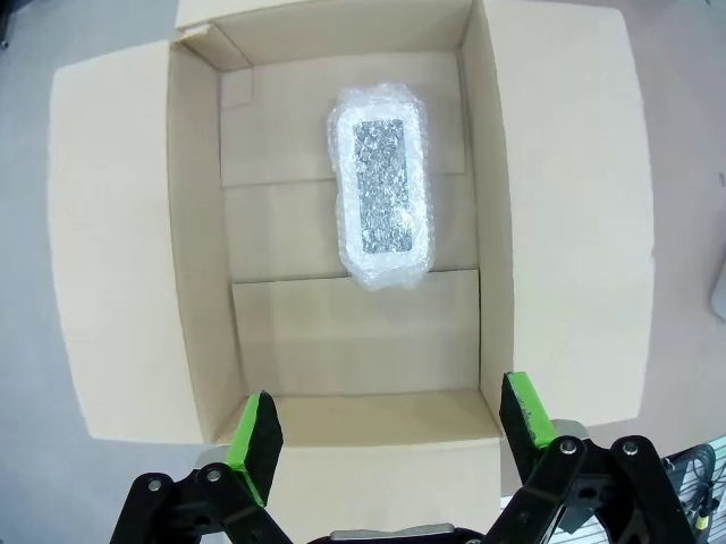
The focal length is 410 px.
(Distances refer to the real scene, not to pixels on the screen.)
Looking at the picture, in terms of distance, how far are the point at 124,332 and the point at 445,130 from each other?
0.339m

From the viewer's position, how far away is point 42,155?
0.413 m

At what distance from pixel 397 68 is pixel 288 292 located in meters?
0.245

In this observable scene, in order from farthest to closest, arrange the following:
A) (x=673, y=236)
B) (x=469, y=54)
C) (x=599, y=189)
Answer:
(x=673, y=236), (x=469, y=54), (x=599, y=189)

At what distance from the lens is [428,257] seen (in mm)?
338

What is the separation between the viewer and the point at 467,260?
38.3 cm

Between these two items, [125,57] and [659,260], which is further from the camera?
[659,260]

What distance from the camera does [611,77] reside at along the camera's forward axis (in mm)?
244

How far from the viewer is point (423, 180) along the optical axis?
1.064 ft

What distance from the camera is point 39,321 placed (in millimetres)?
452

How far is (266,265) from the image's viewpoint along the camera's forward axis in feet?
1.306

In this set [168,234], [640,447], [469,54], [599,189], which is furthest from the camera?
[469,54]

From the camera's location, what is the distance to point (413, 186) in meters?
0.325

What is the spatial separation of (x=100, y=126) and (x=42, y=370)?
416mm

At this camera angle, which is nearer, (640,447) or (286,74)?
(640,447)

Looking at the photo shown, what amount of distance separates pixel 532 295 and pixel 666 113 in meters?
0.303

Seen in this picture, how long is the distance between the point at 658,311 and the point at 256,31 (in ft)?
1.637

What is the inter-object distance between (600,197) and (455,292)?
0.555ft

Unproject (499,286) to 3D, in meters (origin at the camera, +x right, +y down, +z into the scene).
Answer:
(0.111, 0.008, 0.316)

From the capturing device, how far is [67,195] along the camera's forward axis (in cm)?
27.8

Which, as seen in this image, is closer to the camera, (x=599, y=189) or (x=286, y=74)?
(x=599, y=189)

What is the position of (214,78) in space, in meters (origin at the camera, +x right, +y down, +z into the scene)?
(-0.148, -0.199, 0.363)

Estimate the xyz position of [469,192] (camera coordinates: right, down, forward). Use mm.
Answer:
(102, -80, 374)
